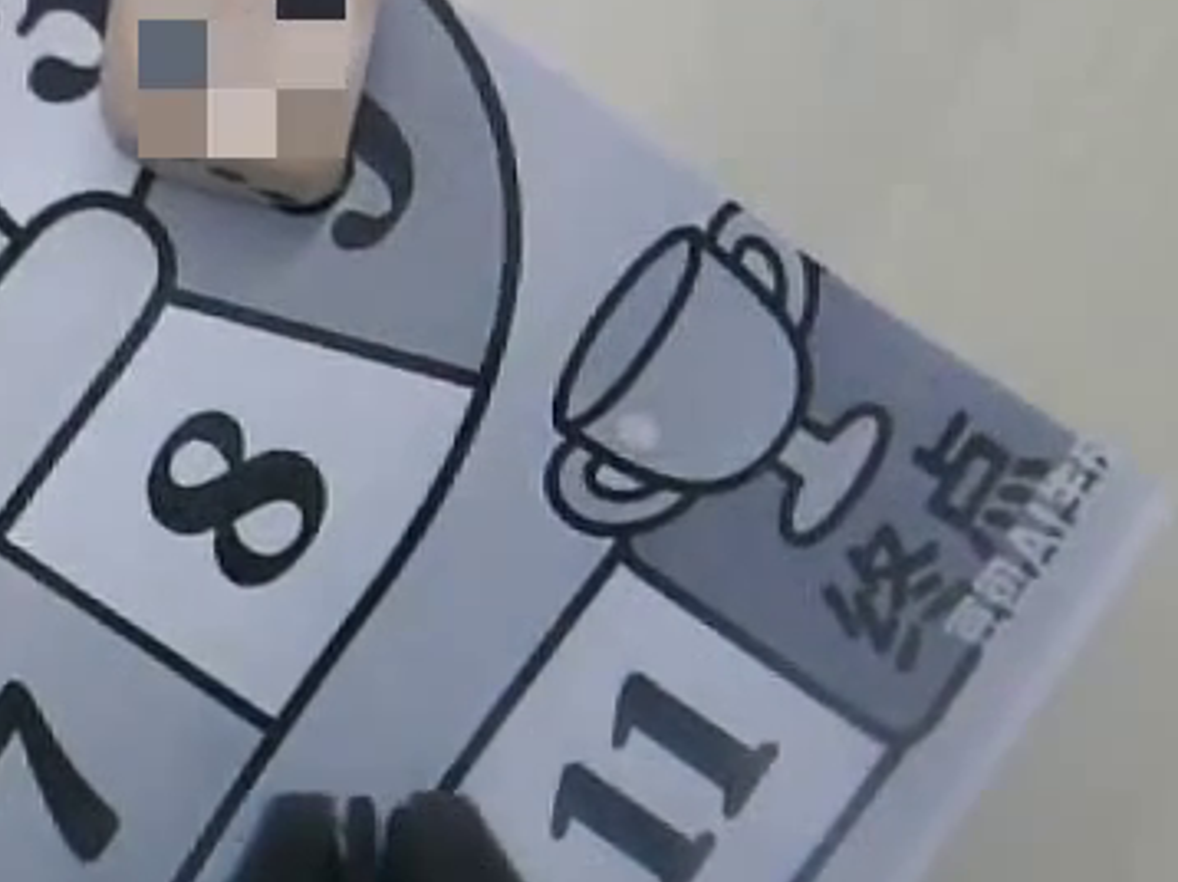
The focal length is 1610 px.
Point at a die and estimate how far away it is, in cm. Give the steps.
Position in the image: (228, 47)
Opposite edges: (106, 19), (365, 66)
Size in pixels = √((365 - 106)² + (66 - 19)²) = 263 px
Actual size ≈ 3.0 cm
Depth = focal length · actual size / size in pixels = 1610 · 3.0 / 263 = 18.4 cm
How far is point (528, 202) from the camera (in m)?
0.214
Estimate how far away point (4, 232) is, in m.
0.209
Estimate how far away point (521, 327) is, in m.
0.214
